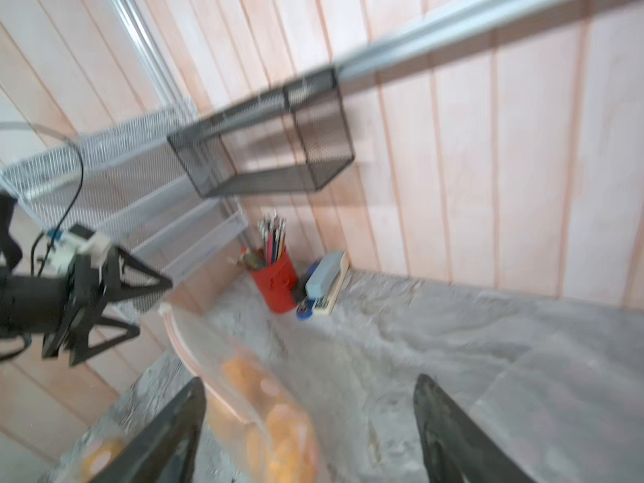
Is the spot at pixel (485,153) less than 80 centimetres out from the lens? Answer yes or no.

yes

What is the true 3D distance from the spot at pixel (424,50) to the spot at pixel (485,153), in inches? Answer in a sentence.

A straight line from the spot at pixel (424,50) to the spot at pixel (485,153) would be 6.2 inches long.

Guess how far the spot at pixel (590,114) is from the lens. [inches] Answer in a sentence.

The z-distance from the camera to the spot at pixel (590,114) is 12.3 inches.

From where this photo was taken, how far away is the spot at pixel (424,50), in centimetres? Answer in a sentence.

The distance between the lens and the spot at pixel (424,50) is 32.7 centimetres.

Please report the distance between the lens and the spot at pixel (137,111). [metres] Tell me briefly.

The spot at pixel (137,111) sits 0.588 metres from the camera.

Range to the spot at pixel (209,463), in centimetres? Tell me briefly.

The depth of the spot at pixel (209,463) is 39.4 centimetres.

